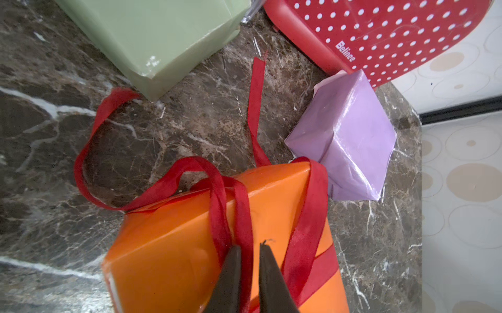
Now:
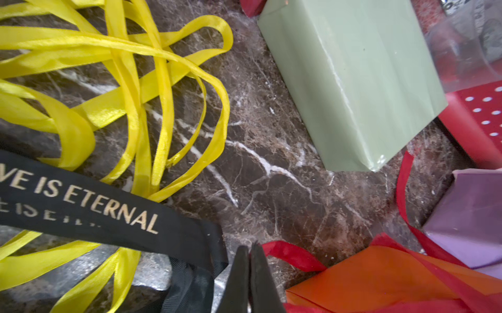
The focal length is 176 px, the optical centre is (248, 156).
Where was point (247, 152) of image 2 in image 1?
[5, 94]
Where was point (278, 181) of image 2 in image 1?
[76, 123]
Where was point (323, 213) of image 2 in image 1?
[158, 149]
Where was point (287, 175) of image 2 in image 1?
[91, 115]
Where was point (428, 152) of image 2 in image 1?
[285, 71]
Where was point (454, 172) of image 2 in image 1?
[314, 87]
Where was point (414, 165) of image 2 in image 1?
[271, 85]
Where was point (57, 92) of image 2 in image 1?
out of view
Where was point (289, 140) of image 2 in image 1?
[82, 73]
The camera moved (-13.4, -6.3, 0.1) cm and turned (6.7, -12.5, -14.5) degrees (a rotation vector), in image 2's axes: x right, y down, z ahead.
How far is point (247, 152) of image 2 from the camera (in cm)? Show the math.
In image 1: (5, 94)
Lens distortion: small
With the camera's turn undone = (5, 94) rotated by (-6.7, 12.5, 14.5) degrees = (112, 86)
Disparity in x = 112 − 247 = -135 px
Pixels from centre = 112 − 248 = -136 px
Depth = (focal length × move right − pixels from centre × move ahead) ÷ disparity = (176 × (-13.4) − (-136) × 0.1) ÷ (-135) = (-2358.4 − (-13.6)) ÷ (-135) = -2344.8 ÷ (-135) = 17.4 cm
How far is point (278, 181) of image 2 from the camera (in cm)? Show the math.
In image 1: (76, 123)
Lens distortion: small
With the camera's turn undone = (76, 123) rotated by (-6.7, 12.5, 14.5) degrees = (150, 117)
Disparity in x = 150 − 278 = -128 px
Pixels from centre = 150 − 248 = -98 px
Depth = (focal length × move right − pixels from centre × move ahead) ÷ disparity = (176 × (-13.4) − (-98) × 0.1) ÷ (-128) = (-2358.4 − (-9.8)) ÷ (-128) = -2348.6 ÷ (-128) = 18.3 cm
